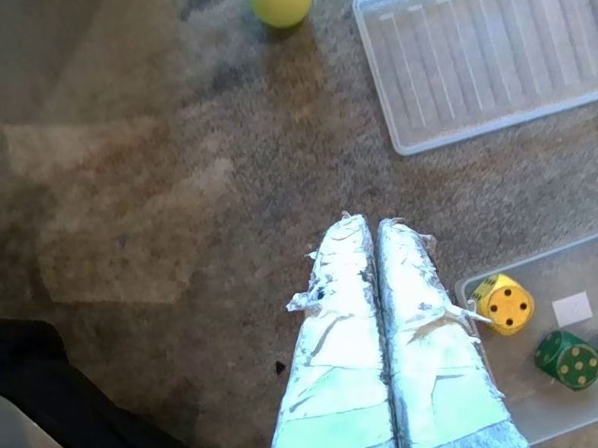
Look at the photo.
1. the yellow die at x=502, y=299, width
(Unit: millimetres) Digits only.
61
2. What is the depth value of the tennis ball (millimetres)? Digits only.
516
